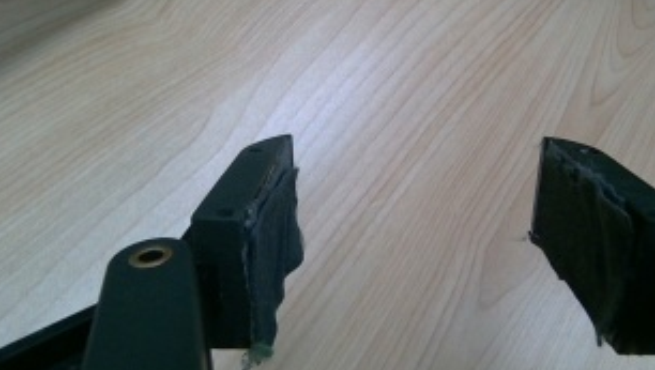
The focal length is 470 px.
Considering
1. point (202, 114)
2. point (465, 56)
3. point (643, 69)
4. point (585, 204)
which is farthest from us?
point (643, 69)

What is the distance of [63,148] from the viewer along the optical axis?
0.565 feet

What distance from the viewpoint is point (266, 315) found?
0.082 metres

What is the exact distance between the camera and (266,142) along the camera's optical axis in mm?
105

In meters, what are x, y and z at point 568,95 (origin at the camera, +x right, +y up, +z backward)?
(0.123, 0.046, -0.226)

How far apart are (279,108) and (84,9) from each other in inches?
3.44

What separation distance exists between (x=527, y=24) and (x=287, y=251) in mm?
208

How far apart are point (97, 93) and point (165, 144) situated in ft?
0.108

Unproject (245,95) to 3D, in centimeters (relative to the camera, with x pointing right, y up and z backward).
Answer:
(-3.3, 3.7, -19.2)

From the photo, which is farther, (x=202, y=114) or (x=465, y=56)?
(x=465, y=56)

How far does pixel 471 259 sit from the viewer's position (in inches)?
7.27

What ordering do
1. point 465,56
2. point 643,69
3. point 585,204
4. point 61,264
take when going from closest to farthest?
1. point 585,204
2. point 61,264
3. point 465,56
4. point 643,69

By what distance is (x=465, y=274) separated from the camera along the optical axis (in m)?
0.182

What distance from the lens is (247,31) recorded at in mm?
204

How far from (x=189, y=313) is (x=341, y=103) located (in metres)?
0.149

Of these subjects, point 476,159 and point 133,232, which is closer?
point 133,232

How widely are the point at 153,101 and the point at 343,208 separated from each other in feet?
0.277

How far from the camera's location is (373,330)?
168 mm

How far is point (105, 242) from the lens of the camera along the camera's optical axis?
0.163 metres

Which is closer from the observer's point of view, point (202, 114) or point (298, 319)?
point (298, 319)

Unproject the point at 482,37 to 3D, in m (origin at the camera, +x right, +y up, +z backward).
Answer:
(0.080, 0.076, -0.229)

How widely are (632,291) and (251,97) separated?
0.155m

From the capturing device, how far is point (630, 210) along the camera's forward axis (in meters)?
0.071
